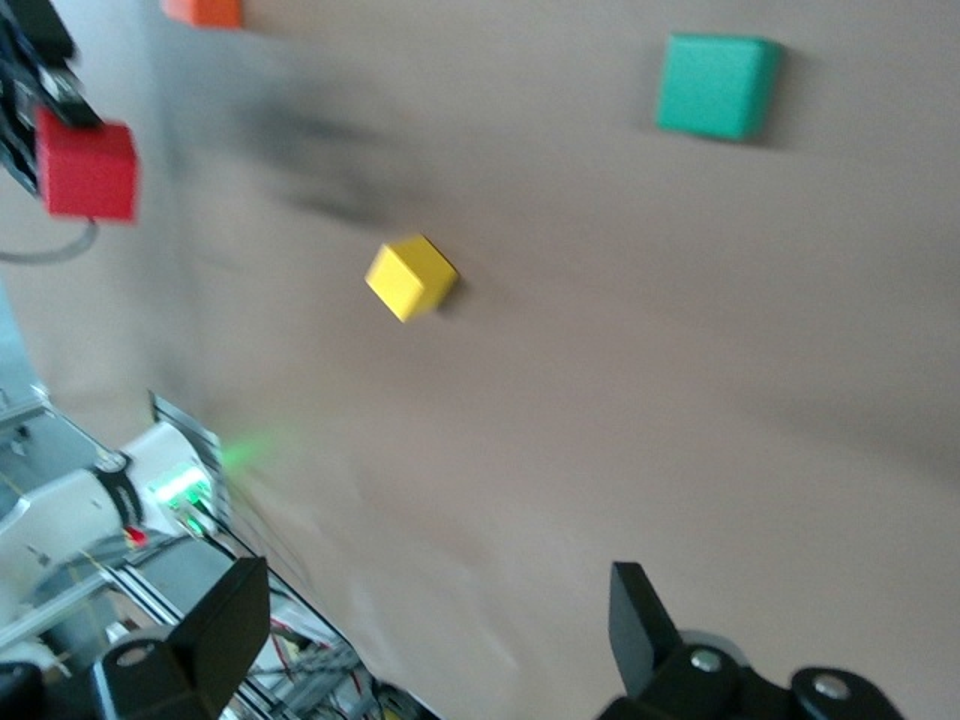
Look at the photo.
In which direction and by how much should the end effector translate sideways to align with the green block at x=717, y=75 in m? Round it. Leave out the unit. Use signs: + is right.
0.14

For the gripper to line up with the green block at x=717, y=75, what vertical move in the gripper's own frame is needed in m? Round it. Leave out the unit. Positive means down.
-0.20

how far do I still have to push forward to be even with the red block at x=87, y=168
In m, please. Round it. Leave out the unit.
0.26

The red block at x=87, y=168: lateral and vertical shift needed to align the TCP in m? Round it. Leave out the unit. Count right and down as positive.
(-0.26, -0.17)

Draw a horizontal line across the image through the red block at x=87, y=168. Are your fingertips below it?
yes

